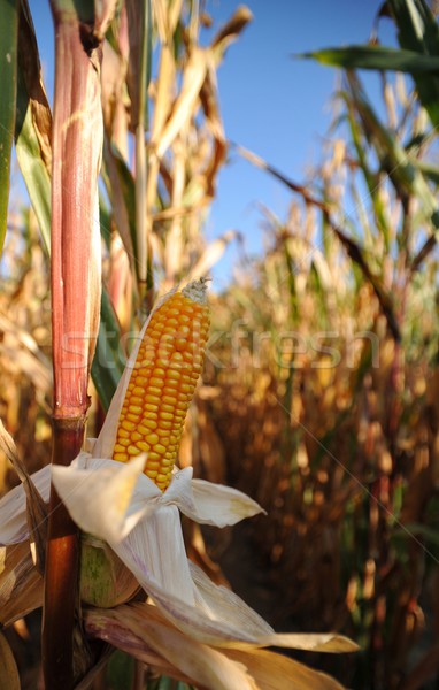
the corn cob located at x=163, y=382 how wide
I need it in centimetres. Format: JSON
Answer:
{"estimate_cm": 4.1}
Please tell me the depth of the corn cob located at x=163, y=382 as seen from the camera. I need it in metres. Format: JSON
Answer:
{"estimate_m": 0.407}
